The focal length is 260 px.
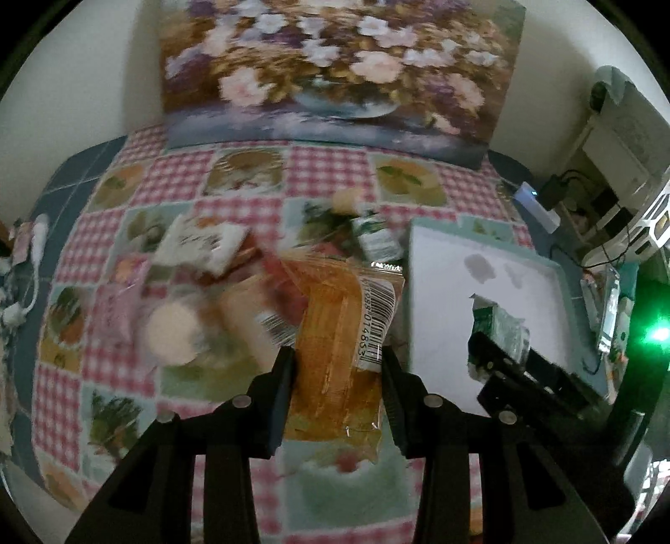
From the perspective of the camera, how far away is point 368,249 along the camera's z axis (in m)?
0.261

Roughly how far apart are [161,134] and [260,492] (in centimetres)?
59.8

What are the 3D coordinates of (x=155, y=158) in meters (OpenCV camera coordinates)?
(-0.315, -0.228, 0.331)

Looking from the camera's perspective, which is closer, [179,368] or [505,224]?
[179,368]

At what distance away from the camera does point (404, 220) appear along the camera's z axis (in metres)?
0.321

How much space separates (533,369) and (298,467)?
215 millimetres

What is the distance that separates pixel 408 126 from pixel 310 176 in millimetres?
195

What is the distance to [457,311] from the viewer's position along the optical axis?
0.881 feet

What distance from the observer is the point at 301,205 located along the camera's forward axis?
0.309 meters

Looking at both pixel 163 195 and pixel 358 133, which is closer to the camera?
pixel 163 195

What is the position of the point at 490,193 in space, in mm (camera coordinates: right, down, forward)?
(288, -172, 386)

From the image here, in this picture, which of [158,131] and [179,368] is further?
[158,131]

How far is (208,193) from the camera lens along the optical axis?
30.2 cm

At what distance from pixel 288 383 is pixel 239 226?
194 millimetres

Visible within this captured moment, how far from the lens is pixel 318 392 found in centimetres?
9.7

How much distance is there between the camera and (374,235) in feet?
0.890

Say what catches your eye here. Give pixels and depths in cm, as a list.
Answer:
- white tray (494, 268): 30.6 cm
- orange snack packet (339, 335): 10.3 cm
- checked tablecloth (327, 176): 33.8 cm

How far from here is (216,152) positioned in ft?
1.124
